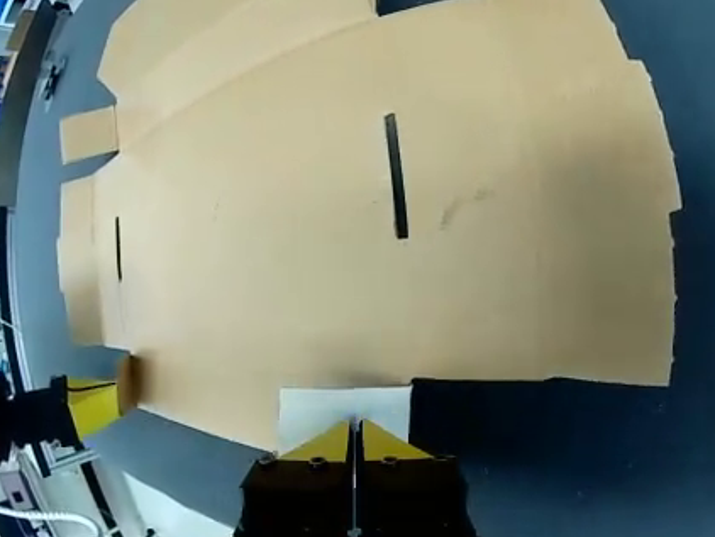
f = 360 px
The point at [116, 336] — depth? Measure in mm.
Approximately 206 mm.

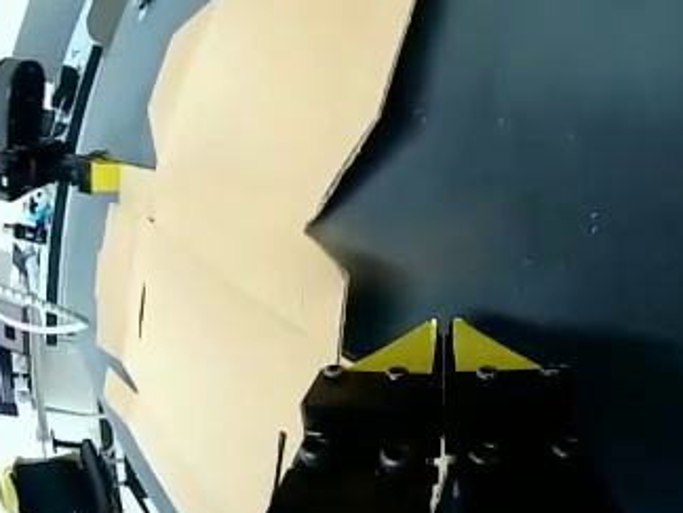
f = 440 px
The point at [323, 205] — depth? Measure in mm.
Approximately 163 mm.

